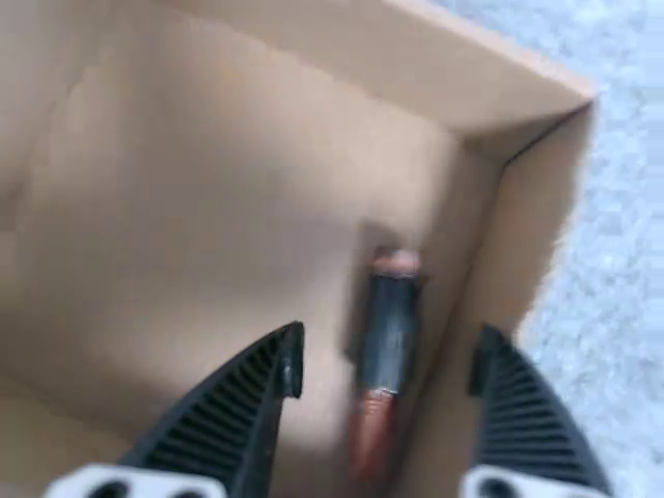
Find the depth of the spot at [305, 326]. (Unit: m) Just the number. 0.160
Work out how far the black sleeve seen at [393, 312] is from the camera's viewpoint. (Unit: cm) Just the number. 14.9
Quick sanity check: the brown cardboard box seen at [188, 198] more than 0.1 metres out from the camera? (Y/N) Y
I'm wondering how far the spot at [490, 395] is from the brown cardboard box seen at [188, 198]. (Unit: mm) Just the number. 116
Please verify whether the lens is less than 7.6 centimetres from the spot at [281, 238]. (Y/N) N
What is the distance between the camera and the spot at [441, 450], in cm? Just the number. 13.1
